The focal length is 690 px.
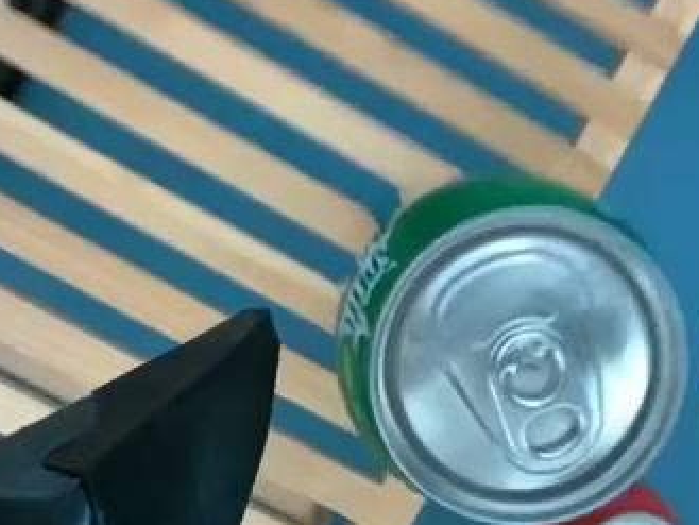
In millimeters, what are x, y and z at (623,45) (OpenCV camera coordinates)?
(95, -75, 226)

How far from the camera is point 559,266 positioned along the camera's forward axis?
0.422ft

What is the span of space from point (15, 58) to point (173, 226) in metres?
0.074

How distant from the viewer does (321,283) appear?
0.770ft

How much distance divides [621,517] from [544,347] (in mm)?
200

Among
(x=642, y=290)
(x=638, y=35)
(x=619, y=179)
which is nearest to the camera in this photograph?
(x=642, y=290)

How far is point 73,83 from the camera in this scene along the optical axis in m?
0.233

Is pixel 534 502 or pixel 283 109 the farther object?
pixel 283 109

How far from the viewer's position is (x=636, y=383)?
12.9 cm

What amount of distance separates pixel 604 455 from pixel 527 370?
22 mm

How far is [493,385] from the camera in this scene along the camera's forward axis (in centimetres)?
13.2

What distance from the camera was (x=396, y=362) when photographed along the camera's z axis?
0.132 m

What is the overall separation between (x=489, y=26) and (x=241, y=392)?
0.176 meters

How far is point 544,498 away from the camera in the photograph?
0.132 meters

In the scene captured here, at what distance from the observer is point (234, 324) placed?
10.3 centimetres

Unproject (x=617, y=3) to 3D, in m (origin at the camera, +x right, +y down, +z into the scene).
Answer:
(0.093, -0.090, 0.225)

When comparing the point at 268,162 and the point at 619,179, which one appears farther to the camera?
the point at 619,179

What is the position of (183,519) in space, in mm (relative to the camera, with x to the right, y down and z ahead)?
(-18, 28, 80)

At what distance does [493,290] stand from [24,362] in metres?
0.182

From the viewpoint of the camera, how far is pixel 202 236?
0.767 ft

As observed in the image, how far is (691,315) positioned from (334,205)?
0.275 m

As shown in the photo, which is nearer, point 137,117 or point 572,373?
point 572,373

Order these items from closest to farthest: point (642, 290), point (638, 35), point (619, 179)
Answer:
point (642, 290) < point (638, 35) < point (619, 179)
